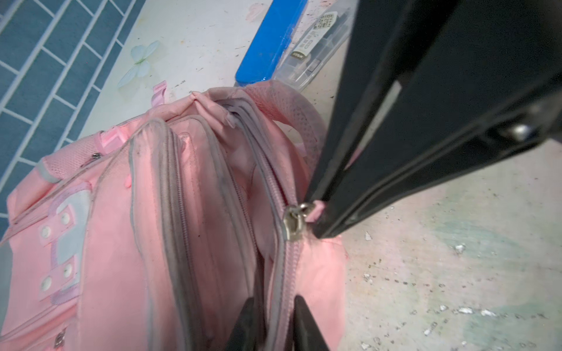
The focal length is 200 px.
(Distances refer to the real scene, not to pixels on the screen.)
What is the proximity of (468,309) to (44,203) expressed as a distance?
1.411ft

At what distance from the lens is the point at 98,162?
23.1cm

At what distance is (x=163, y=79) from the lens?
350 millimetres

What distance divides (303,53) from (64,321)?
368mm

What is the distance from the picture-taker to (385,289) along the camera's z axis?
0.16 m

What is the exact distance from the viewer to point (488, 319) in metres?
0.14

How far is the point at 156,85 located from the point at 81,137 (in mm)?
181

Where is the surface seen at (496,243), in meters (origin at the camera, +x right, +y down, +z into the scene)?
(0.166, 0.035, 0.145)

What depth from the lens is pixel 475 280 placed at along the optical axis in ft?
0.47

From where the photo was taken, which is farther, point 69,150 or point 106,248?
point 69,150

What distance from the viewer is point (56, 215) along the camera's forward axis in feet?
0.74

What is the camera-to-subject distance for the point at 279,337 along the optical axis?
0.241 feet

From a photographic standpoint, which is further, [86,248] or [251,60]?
[251,60]

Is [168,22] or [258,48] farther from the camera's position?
[168,22]

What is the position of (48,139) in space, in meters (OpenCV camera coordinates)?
(-0.426, -0.094, 0.373)

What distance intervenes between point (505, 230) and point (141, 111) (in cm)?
47.6

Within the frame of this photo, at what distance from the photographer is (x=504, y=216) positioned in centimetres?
14.9
